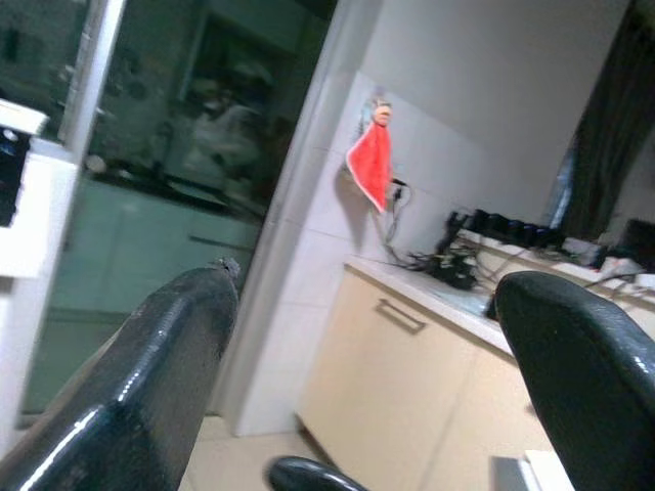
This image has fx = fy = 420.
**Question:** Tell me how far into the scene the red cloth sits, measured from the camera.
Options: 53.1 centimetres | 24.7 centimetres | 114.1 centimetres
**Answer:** 114.1 centimetres

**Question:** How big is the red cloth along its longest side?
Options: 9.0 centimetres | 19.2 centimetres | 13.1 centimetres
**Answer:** 19.2 centimetres

